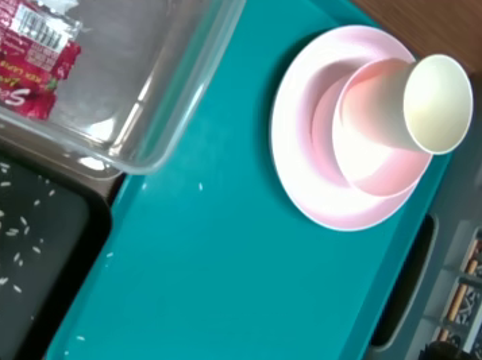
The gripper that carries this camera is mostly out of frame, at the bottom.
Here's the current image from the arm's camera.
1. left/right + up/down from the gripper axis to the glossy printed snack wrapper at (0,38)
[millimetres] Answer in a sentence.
Move 130 mm to the left and 46 mm up.
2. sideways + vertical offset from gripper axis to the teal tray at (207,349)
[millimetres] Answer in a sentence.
Aligning the claw with the teal tray at (207,349) in the gripper frame takes 4 mm to the left and 224 mm down.
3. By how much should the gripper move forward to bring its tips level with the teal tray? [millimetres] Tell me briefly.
Around 229 mm to go.
